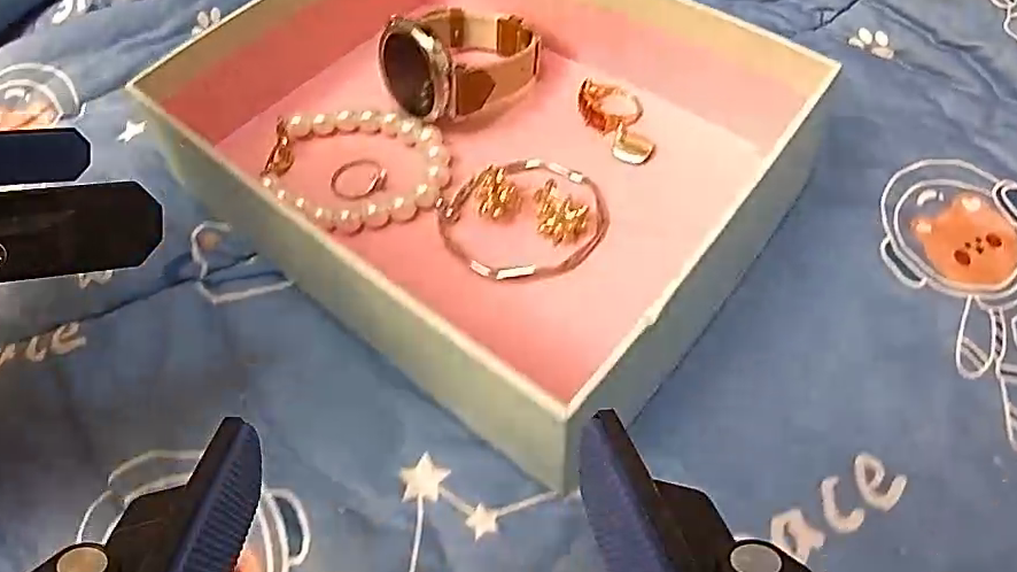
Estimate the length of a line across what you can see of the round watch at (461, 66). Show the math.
Physical size ≈ 6.0 cm
Edge pixels: (380, 66), (537, 66)
Size in pixels = 537 - 380 = 157 px
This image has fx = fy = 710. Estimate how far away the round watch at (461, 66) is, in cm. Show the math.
Distance from the camera = focal length × physical size / size in pixels = 710 × 6.0 / 157 = 27.1 cm
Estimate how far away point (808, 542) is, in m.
0.145
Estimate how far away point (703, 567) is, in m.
0.073
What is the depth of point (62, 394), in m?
0.210
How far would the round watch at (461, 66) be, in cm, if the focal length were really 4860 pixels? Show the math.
Distance from the camera = focal length × physical size / size in pixels = 4860 × 6.0 / 157 = 185.7 cm
